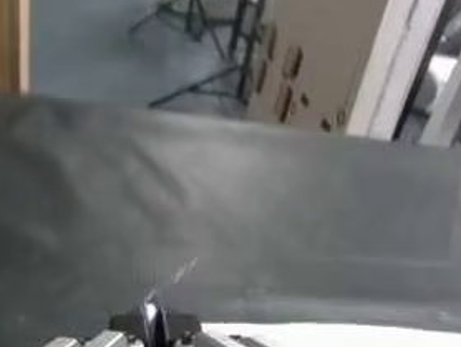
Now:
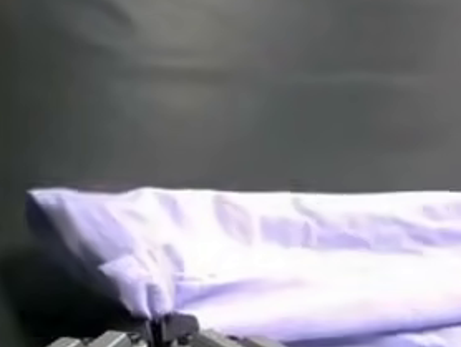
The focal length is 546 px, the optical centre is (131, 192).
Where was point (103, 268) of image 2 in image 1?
out of view
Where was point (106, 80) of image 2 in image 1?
out of view
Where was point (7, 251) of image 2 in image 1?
out of view
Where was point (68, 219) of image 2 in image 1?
out of view
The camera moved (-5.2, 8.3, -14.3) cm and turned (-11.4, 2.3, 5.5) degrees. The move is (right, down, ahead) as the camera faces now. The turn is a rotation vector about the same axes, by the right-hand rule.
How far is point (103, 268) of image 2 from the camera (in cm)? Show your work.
In image 1: out of view, so can't triangulate
Estimated depth: about 25.1 cm
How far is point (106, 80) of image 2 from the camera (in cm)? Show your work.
In image 1: out of view, so can't triangulate
Estimated depth: about 39.6 cm
